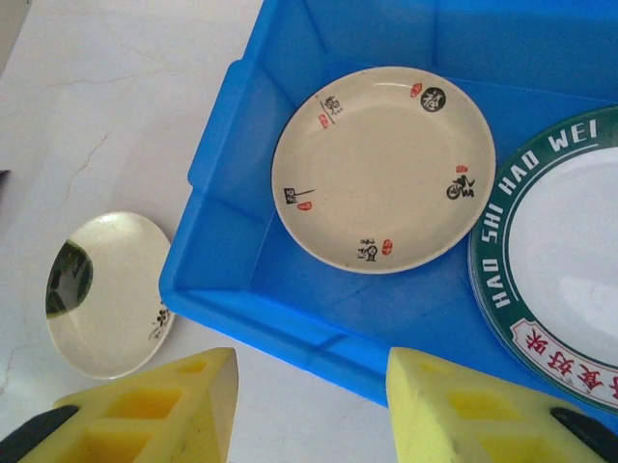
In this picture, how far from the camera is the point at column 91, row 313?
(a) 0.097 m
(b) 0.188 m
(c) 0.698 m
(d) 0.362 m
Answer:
(d) 0.362 m
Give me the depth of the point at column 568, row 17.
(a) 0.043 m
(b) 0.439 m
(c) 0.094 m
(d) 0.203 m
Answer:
(d) 0.203 m
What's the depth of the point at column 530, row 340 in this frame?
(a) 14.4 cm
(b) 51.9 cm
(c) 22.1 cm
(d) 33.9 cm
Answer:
(c) 22.1 cm
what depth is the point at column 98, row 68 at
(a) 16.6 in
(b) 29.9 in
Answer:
(a) 16.6 in
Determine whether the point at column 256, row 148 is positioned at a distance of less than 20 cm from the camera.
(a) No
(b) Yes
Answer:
(a) No
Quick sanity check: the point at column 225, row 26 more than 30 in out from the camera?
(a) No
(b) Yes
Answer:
(a) No
